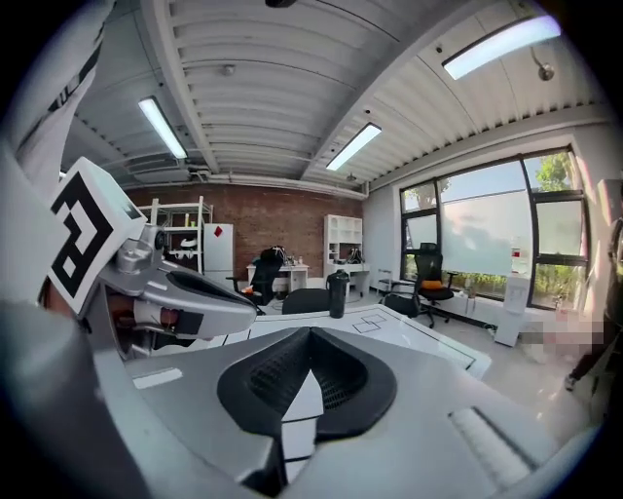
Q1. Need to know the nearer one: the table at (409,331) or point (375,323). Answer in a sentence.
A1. Between the table at (409,331) and point (375,323), the one more in the foreground is the table at (409,331).

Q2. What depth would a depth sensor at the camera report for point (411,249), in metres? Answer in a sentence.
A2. From where the picture was taken, point (411,249) is about 3.03 m away.

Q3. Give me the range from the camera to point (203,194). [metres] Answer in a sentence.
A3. The distance from the camera to point (203,194) is 2.73 m.

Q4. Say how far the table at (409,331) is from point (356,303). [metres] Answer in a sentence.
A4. The table at (409,331) and point (356,303) sit about 2.59 m from each other.

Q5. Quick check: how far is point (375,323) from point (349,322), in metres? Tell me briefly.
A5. Straight-line distance, point (375,323) to point (349,322): 0.11 m.

